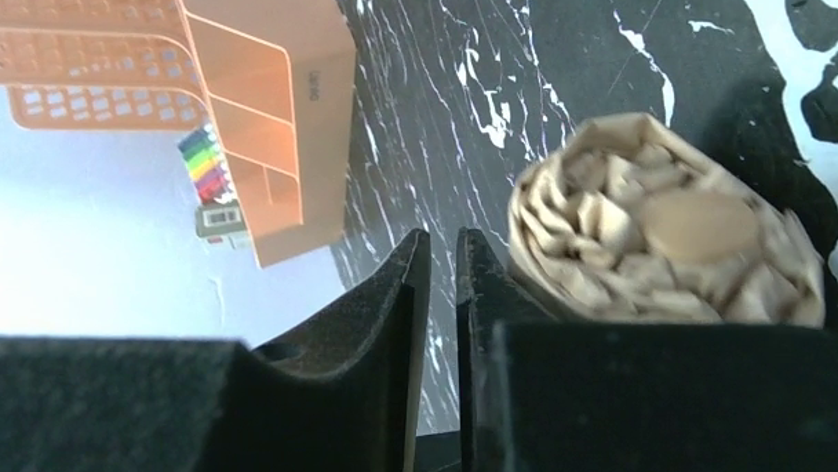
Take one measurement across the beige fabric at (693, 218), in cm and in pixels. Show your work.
Actual span ≈ 5.5 cm
Opposite edges: (509, 214), (798, 221)
Apparent span = √((798 - 509)² + (221 - 214)²) = 289 px
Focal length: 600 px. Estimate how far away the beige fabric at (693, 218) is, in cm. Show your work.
Depth = focal length × actual span / apparent span = 600 × 5.5 / 289 = 11.4 cm
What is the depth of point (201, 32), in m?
0.377
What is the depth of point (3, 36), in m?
0.568
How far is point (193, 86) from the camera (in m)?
0.597
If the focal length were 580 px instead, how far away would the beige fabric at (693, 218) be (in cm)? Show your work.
Depth = focal length × actual span / apparent span = 580 × 5.5 / 289 = 11.0 cm
